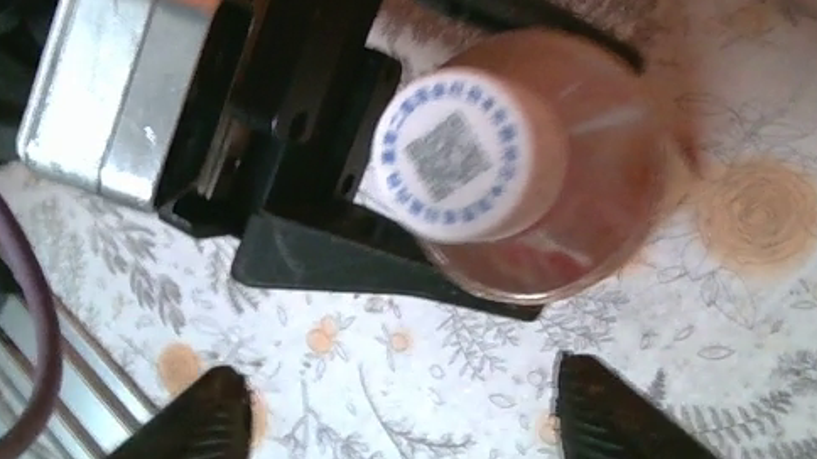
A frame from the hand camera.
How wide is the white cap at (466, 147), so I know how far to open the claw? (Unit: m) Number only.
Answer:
0.033
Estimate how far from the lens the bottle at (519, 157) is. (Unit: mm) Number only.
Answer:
105
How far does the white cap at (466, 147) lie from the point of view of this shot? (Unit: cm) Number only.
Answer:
10.8
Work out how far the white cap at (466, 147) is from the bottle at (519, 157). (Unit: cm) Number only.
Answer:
0.9
